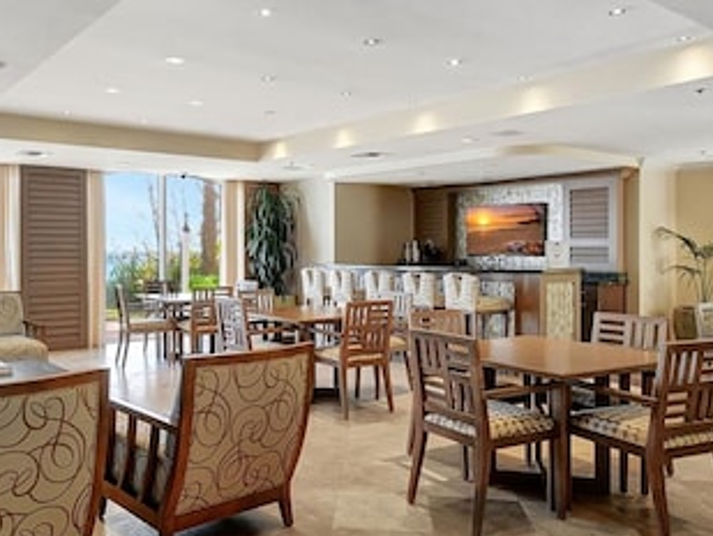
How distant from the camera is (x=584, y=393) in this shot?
4.25m

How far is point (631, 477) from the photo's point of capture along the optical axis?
4.35 m

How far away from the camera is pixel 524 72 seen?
5.52m

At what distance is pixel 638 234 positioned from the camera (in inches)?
349

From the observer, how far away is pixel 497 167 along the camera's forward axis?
8.87 m

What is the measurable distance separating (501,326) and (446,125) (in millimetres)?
2956

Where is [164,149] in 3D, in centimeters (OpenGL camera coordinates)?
(-231, 143, -765)

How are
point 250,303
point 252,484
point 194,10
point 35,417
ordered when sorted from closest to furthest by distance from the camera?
point 35,417
point 252,484
point 194,10
point 250,303

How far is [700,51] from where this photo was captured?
4766 mm

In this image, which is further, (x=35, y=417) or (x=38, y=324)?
(x=38, y=324)

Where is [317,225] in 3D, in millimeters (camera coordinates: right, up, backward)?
(-694, 720, -10881)

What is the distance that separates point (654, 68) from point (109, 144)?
5.41m

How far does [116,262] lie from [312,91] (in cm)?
525

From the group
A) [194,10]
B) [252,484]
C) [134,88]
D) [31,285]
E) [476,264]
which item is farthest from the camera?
[476,264]

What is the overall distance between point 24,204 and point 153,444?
6.56 m

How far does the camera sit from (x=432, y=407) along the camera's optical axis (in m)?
3.73

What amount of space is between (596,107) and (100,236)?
6579 millimetres

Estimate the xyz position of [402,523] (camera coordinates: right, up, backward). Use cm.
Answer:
(21, -127, -346)

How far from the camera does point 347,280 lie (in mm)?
8842

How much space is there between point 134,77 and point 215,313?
268cm

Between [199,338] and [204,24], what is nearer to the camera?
[204,24]

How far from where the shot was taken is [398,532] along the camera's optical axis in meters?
3.35

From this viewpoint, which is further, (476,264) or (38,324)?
(476,264)
